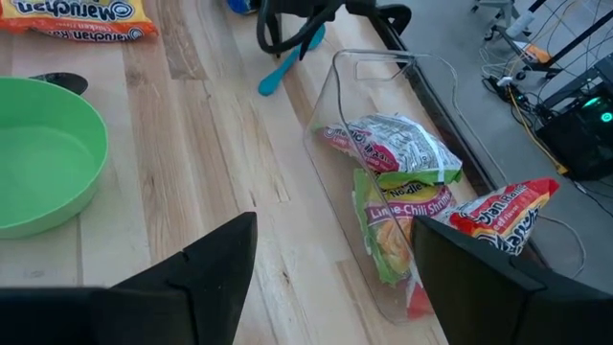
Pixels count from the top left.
How far must the end effector travel sideways and vertically to aim directly at the packet at (92, 20) (centimeters)? Tell me briefly.
Answer: 22.6 cm left and 9.2 cm up, then it's aligned.
What is the separation between the fingertips and the bowl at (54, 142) (centimeters)? Tell me briefly.
Answer: About 26.7 cm from the bowl.
Along the gripper's axis, how far is the packet at (92, 20) ahead of the jaws (centimeters)? Tell me briefly.
Answer: 24.9 cm ahead.
